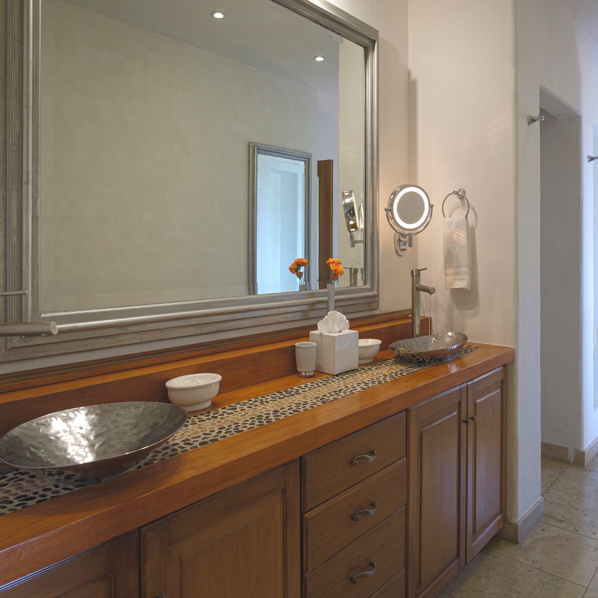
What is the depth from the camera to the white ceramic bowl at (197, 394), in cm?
132.4
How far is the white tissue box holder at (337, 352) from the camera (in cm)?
175.6
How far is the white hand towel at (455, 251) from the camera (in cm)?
223.2
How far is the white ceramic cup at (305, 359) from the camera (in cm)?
171.1
